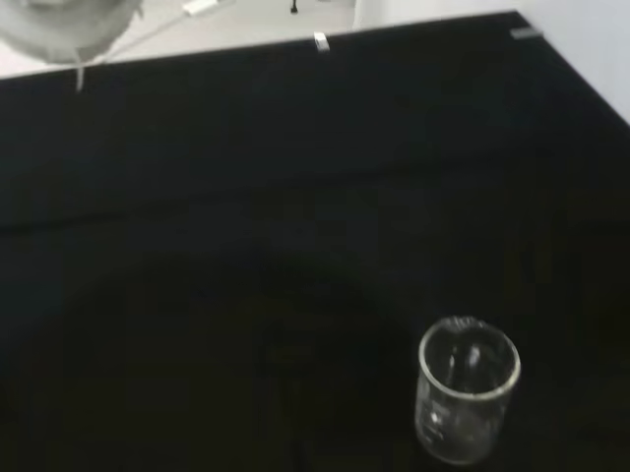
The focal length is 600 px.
Taking 1000 mm as the threshold, is pixel (276, 378) beyond it from the camera?

No

Any idea how far pixel (97, 114) is from pixel (453, 213)? Use a full sentence.

The direct distance between pixel (97, 114) and pixel (453, 213) works out to 490 mm.

What is the depth value of pixel (453, 213)? Tell me briefly.

The camera's distance to pixel (453, 213) comes out to 669 mm.

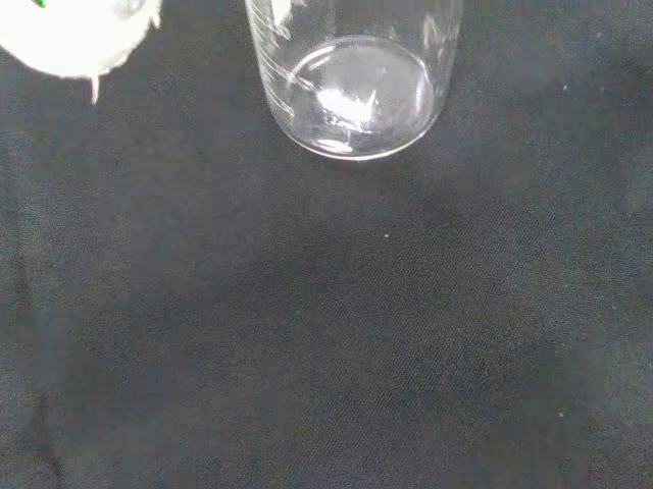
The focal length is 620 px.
Taking 90 mm as the threshold, is pixel (283, 410) beyond it from the camera?

Yes

Any idea how far pixel (95, 446) is from pixel (283, 410)? Use a full sentence.

The direct distance between pixel (95, 446) and pixel (283, 410) works out to 55 mm.

What is the depth value of pixel (146, 191)? Tell me briefly.

The camera's distance to pixel (146, 191) comes out to 219 mm.

